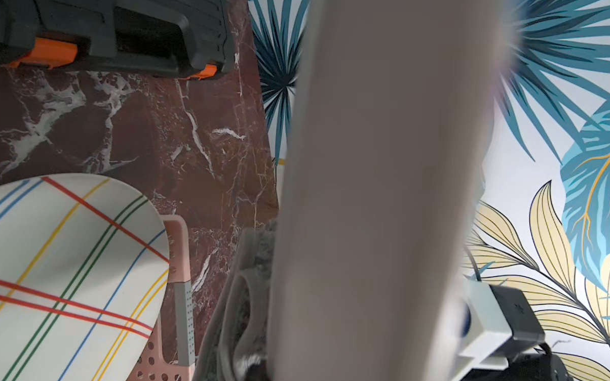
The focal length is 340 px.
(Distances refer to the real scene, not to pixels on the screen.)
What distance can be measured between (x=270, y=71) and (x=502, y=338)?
752mm

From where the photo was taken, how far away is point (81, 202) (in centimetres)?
22.2

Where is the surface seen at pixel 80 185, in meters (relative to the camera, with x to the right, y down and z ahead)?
(-0.150, -0.003, 0.214)

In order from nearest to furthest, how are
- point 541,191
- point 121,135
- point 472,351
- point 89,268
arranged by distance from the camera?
point 472,351 → point 89,268 → point 121,135 → point 541,191

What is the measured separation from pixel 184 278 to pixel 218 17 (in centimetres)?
32.7

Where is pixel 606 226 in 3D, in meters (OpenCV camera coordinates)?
(0.582, 0.065, 0.720)

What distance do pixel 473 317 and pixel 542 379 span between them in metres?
0.108

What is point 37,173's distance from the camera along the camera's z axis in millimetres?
280

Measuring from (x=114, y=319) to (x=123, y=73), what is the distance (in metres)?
0.259

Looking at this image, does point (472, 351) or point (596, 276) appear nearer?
point (472, 351)

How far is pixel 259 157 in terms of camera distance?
0.753 m

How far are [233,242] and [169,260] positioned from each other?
0.271 m

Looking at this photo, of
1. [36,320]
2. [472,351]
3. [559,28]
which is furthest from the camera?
[559,28]

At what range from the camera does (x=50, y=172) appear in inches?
11.52

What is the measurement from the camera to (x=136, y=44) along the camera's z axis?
36.2 cm

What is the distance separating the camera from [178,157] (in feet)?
1.560

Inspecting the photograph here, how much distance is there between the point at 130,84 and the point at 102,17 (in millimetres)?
136

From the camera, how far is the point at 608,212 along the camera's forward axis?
71.4cm

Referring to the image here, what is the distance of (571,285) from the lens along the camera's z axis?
762mm

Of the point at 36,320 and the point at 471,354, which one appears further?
the point at 36,320

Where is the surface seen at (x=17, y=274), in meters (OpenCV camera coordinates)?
(-0.180, 0.049, 0.198)

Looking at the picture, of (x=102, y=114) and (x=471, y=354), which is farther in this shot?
(x=102, y=114)

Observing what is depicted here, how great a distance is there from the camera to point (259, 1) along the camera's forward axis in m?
0.800
